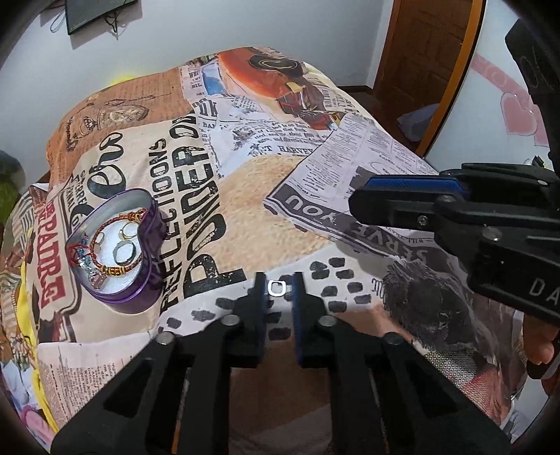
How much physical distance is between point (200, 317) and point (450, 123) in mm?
1281

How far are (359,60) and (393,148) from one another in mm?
1897

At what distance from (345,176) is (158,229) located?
19.4 cm

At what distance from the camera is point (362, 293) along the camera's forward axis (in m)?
0.118

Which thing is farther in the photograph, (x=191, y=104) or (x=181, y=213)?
(x=191, y=104)

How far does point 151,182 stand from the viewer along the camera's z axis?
20.3 cm

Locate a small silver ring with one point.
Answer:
(277, 288)

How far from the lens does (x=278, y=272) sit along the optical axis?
12.9 cm

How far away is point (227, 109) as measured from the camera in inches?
12.46

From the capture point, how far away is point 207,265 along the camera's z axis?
12.7 centimetres

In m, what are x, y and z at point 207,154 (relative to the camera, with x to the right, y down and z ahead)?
(-0.084, -0.081, 0.228)

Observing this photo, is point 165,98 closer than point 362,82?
Yes

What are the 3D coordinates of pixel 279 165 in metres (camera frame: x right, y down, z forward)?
(-0.001, -0.056, 0.197)

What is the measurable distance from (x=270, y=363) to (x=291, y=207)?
0.369 feet

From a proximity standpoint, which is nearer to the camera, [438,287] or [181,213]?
[438,287]

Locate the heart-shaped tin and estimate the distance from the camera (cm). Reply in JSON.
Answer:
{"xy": [154, 242], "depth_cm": 15.3}

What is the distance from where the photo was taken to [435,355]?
80 millimetres

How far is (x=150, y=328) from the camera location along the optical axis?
121 mm

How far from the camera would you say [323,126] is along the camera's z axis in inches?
11.79
